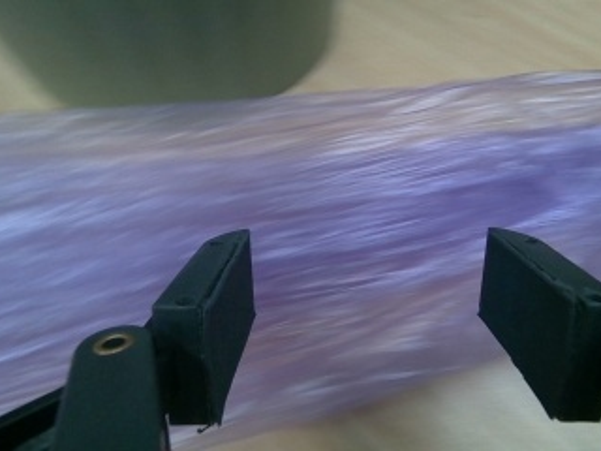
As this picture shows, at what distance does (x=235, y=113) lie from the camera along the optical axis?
18.9 cm

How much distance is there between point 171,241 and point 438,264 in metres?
0.098

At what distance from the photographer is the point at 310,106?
190mm

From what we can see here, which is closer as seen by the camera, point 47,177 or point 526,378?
point 526,378

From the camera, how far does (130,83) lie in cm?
20.0

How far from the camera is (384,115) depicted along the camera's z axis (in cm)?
18.5

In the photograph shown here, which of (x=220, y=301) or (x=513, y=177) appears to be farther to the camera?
(x=513, y=177)

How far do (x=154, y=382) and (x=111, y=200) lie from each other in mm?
124

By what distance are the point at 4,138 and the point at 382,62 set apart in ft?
0.574

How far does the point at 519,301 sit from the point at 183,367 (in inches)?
2.61

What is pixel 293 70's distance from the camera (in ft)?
0.662

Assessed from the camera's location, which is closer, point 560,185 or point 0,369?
point 0,369

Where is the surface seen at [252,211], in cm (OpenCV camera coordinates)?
(-1.8, -0.5, 16.0)

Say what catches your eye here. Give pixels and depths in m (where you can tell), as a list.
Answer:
- purple bag (385, 188): 0.163 m
- green bin (160, 47)

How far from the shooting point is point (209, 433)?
12.0cm

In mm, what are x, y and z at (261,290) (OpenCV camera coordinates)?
(-13, 22, 142)

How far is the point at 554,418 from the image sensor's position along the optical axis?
0.069 meters

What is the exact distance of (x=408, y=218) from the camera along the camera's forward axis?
155 mm
